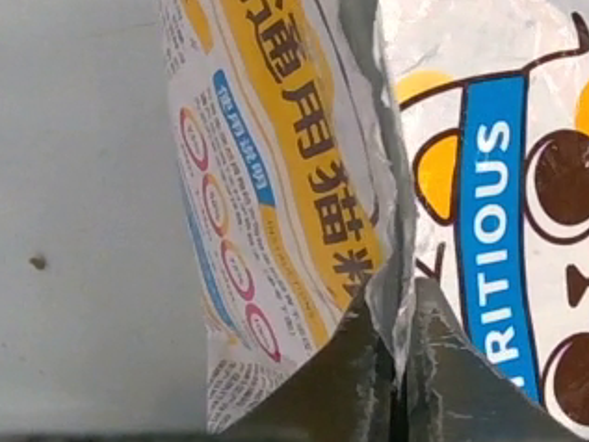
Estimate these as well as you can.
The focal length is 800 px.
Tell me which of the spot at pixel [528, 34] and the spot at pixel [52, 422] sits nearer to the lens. spot at pixel [528, 34]
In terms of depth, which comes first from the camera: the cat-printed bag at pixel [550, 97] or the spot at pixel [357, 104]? spot at pixel [357, 104]
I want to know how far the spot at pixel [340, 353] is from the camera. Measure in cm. 10.3
